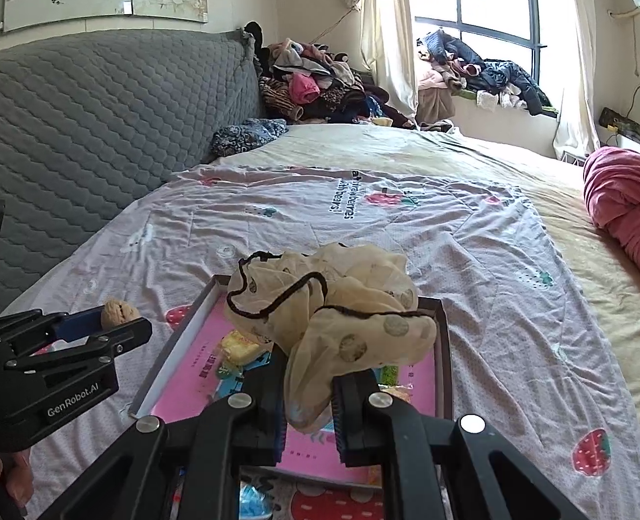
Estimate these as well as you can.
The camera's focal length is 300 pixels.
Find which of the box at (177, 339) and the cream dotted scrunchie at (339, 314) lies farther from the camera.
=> That's the box.
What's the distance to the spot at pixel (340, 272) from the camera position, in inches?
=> Around 4.3 inches.
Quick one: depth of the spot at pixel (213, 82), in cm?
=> It's about 105.5 centimetres away.
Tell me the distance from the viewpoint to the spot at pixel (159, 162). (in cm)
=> Maybe 82.9 centimetres.
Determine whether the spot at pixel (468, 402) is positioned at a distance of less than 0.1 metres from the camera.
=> No
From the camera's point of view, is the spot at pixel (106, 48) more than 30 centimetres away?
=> Yes
